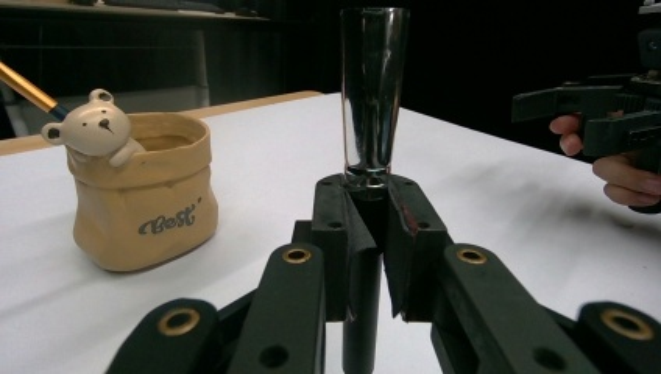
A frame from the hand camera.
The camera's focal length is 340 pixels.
What is the distance between the camera and the pen seen at 374,94, in inches?
The z-distance from the camera to the pen seen at 374,94 is 2.9 in.
From this vantage point, how far off is the brush seen at 27,88, in inches?
The brush seen at 27,88 lies at roughly 6.8 in from the camera.
How far apart are the pen seen at 374,94 and the brush seen at 27,88 in real space, point to point, in inches?
The Euclidean distance from the pen seen at 374,94 to the brush seen at 27,88 measures 7.6 in.
Determine the distance from the point at 150,189 to the point at 153,45. Answer in inches.
The actual distance between the point at 150,189 and the point at 153,45 is close to 65.2 in.
What is the direct line distance between the point at 340,251 and the point at 250,215, in inches?
From the point at 340,251 to the point at 250,215 it is 8.4 in.
Find the distance between the point at 250,215 and the camera. Answer in inches.
From the viewpoint of this photo, the point at 250,215 is 10.6 in away.
What depth does the camera see the point at 153,45 at, in inches?
The point at 153,45 is at a depth of 60.3 in.
